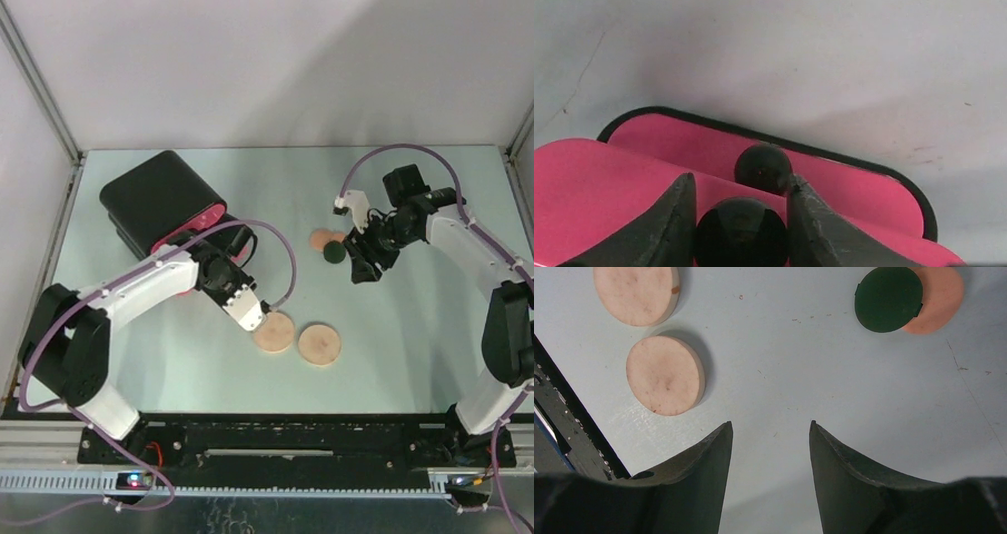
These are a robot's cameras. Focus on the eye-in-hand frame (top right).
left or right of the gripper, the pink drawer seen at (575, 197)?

Left

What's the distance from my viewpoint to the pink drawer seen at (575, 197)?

~15.5 cm

